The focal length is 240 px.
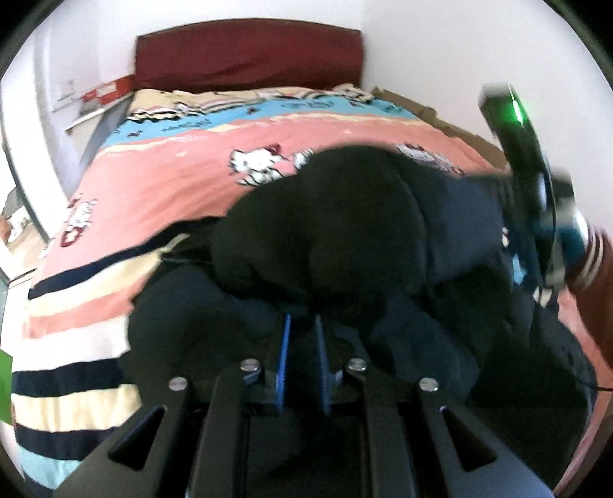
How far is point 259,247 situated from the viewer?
5.65 inches

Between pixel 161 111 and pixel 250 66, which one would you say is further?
pixel 250 66

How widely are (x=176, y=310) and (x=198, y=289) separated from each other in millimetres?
24

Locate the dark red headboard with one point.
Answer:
(249,54)

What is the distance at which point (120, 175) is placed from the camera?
441mm

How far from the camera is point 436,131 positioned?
88.4 cm

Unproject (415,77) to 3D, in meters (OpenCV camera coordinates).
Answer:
(0.638, -1.034, 0.929)

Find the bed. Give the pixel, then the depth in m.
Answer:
(161, 199), 0.362 m

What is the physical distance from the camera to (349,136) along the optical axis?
27.28 inches

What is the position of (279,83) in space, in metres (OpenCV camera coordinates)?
(-0.147, -1.074, 1.147)

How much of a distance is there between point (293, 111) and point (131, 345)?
984 mm

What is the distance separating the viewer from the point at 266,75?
1079 millimetres

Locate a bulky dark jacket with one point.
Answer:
(326, 238)

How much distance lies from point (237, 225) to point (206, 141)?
579mm

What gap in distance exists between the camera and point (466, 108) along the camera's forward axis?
2.465ft

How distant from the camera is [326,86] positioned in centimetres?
125.8

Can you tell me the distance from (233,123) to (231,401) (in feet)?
2.81

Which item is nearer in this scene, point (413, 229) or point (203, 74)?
point (413, 229)

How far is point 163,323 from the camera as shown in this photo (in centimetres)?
14.4
